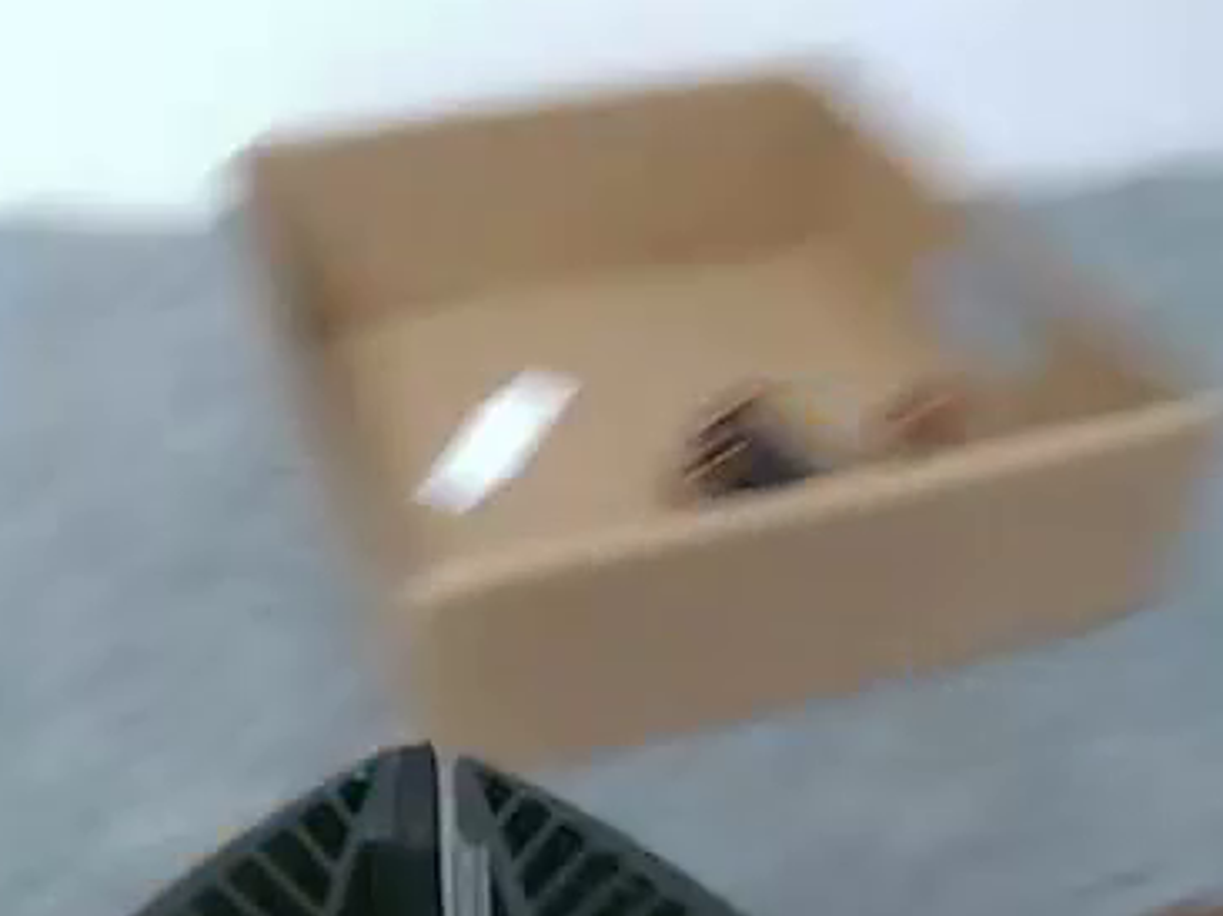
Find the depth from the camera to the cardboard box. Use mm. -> 484 mm
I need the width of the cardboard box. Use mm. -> 202 mm
